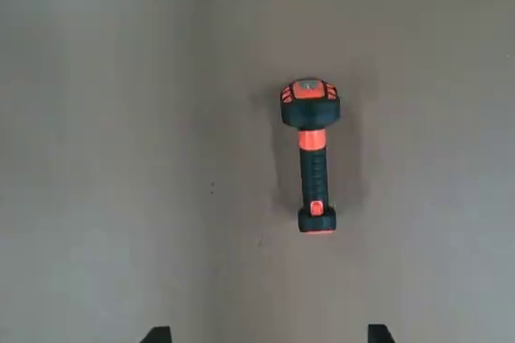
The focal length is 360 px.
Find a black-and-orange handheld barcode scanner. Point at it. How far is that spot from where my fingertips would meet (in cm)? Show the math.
Where the fingertips would meet: pixel (272, 329), depth ≈ 15.6 cm
Black-and-orange handheld barcode scanner: pixel (310, 101), depth ≈ 39.8 cm
Forward = object depth - fingertip depth = 39.8 - 15.6 = 24.2 cm
Right of the fingertips ≈ 2.9 cm
Down from the fingertips ≈ -16.9 cm
Total distance = √(forward² + right² + down²) = √(24.2² + 2.9² + (-16.9)²) = 29.7 cm
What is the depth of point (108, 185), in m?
0.50
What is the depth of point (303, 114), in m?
0.40
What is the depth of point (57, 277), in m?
0.52
